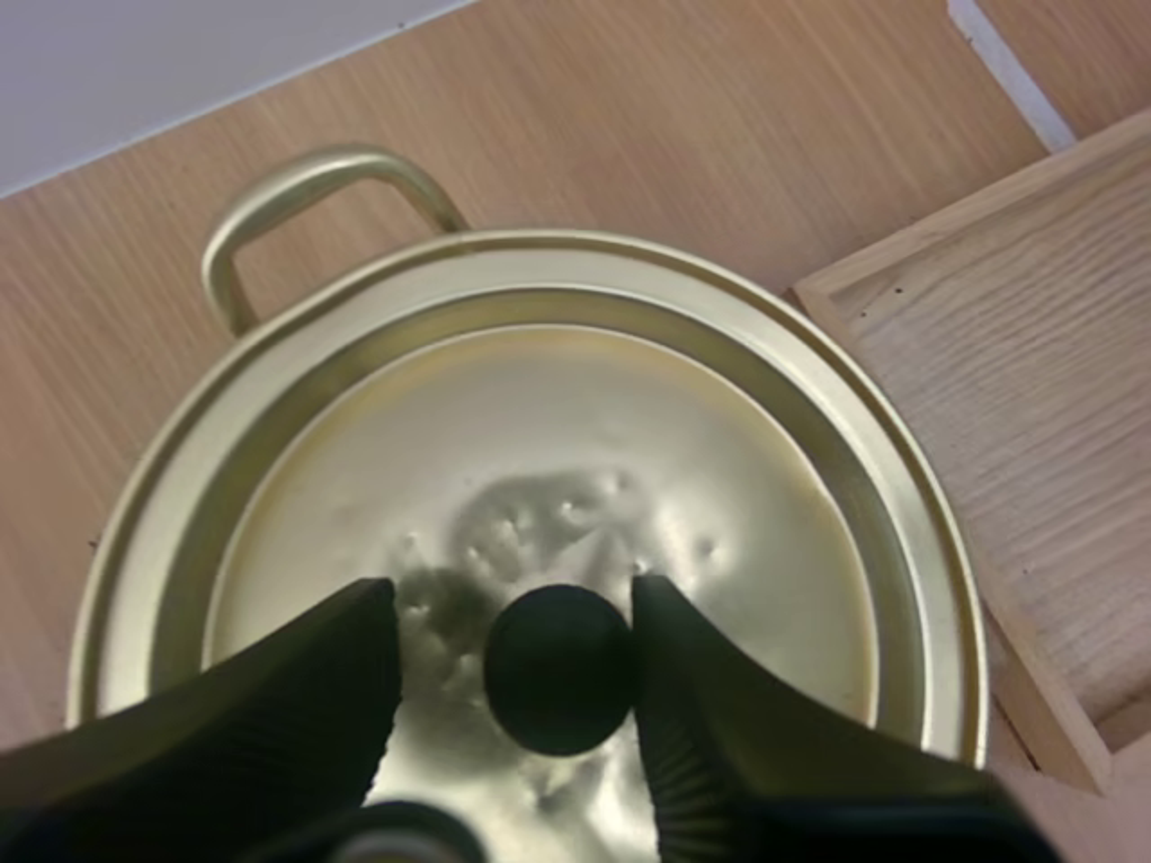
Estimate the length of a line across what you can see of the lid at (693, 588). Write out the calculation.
Real size ≈ 16.8 cm
Opposite edges: (171, 419), (984, 683)
Size in pixels = √((984 - 171)² + (683 - 419)²) = 855 px
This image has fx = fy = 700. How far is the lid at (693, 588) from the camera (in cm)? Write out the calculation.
Depth = focal length × real size / size in pixels = 700 × 16.8 / 855 = 13.8 cm
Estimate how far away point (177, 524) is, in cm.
13.3
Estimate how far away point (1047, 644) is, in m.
0.204
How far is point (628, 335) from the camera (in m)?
0.151
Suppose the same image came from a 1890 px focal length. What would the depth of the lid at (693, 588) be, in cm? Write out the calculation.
Depth = focal length × real size / size in pixels = 1890 × 16.8 / 855 = 37.1 cm
